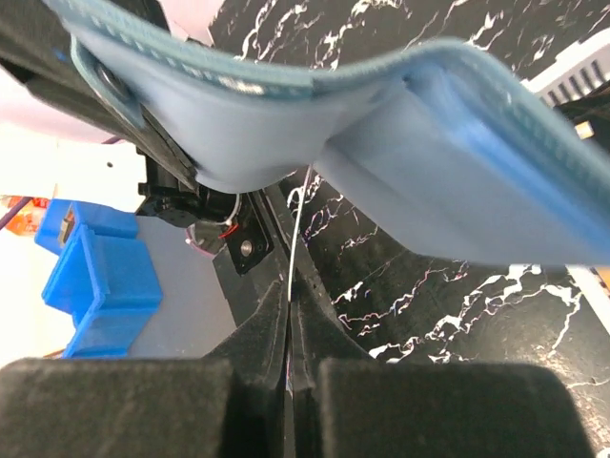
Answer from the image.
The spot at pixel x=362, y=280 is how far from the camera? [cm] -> The spot at pixel x=362, y=280 sits about 41.9 centimetres away.
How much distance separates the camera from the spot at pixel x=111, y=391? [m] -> 0.032 metres, roughly.
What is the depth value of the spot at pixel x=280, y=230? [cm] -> 50.6 centimetres from the camera.
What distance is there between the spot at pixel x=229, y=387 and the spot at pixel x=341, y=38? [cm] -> Around 50.0 centimetres, point to point.
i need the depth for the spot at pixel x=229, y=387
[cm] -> It's roughly 3.4 centimetres from the lens.
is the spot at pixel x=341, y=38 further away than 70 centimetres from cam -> No.
